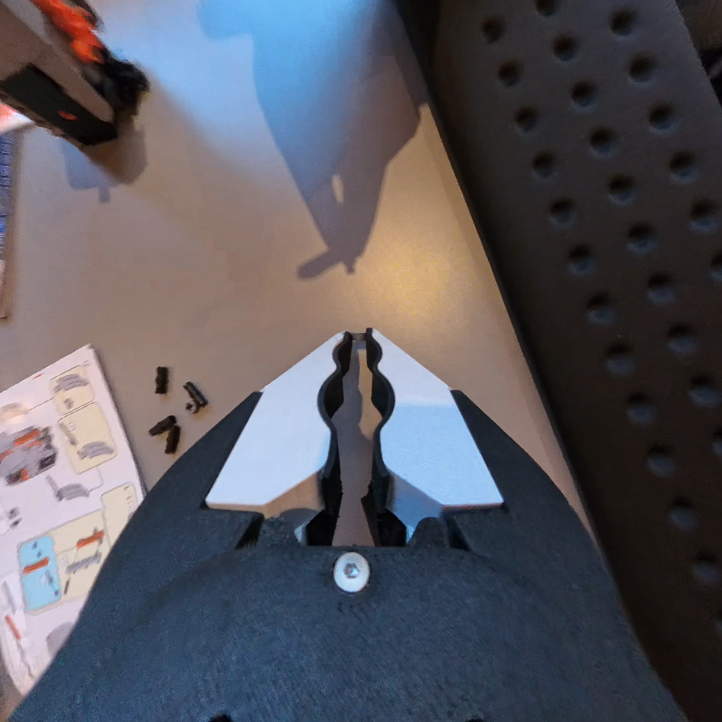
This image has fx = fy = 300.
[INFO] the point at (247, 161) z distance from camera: 173mm
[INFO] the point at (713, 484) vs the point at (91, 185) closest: The point at (713, 484)
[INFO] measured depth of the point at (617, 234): 126mm
